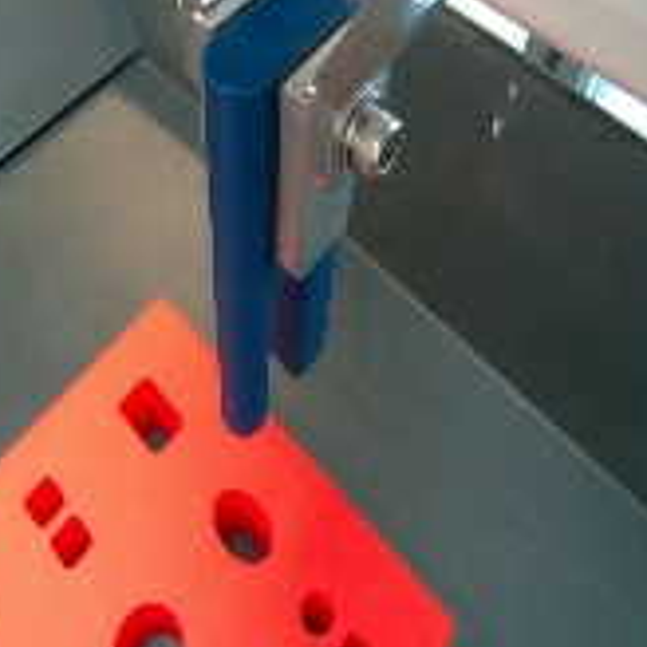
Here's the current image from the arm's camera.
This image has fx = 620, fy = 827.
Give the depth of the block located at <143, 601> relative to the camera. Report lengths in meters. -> 0.310 meters
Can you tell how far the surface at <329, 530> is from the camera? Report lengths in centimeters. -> 34.1 centimeters
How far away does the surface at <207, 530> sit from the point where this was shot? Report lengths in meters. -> 0.331 meters
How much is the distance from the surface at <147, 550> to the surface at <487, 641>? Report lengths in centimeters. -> 20.4 centimeters
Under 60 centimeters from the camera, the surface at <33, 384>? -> yes
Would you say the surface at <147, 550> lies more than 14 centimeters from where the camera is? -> yes
